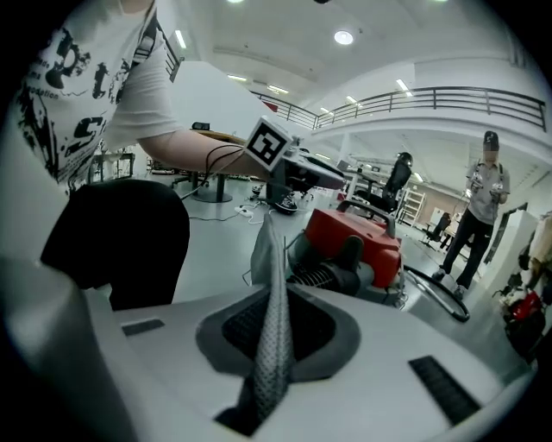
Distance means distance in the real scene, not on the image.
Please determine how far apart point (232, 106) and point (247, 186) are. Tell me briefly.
Around 2.47 m, point to point.
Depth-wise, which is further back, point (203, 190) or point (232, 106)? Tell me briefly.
Point (232, 106).
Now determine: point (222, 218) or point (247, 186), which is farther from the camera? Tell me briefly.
Point (247, 186) sits farther back.
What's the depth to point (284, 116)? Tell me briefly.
It's about 5.18 m away.
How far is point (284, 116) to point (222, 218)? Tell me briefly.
About 6.36 m apart.
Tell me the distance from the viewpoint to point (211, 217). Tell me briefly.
Its depth is about 1.10 m.
